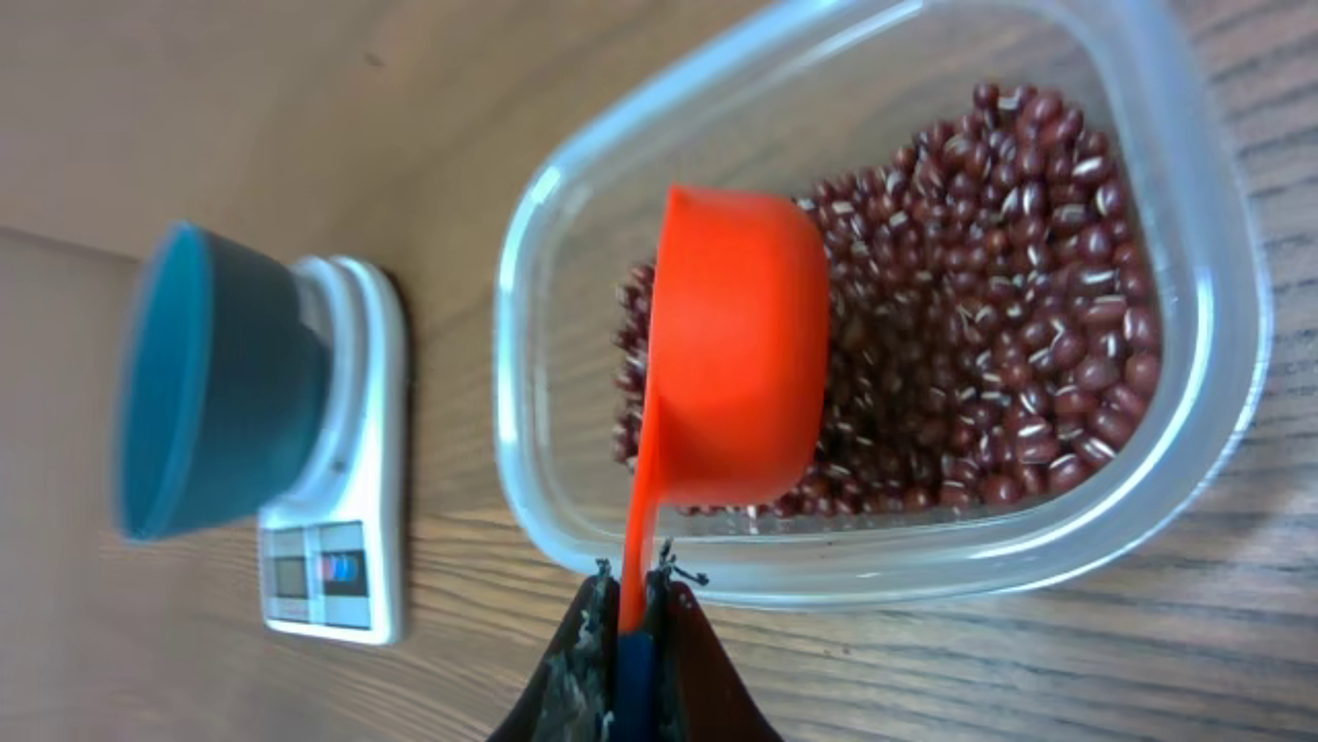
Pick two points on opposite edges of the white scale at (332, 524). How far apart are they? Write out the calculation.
Real size ≈ 21.0 cm
Edges: (330, 637), (334, 258)
Apparent size = √((334 - 330)² + (637 - 258)²) = 379 px
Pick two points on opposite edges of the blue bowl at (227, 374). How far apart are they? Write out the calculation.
Real size ≈ 13.9 cm
Edges: (206, 527), (243, 247)
Apparent size = √((243 - 206)² + (527 - 247)²) = 282 px
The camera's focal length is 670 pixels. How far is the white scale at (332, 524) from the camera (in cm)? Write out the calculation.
Depth = focal length · real size / apparent size = 670 · 21.0 / 379 = 37.1 cm
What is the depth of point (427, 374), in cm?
36.1
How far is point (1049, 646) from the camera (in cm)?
15.3
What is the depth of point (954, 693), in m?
0.165
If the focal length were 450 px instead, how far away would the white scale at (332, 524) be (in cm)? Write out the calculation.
Depth = focal length · real size / apparent size = 450 · 21.0 / 379 = 24.9 cm
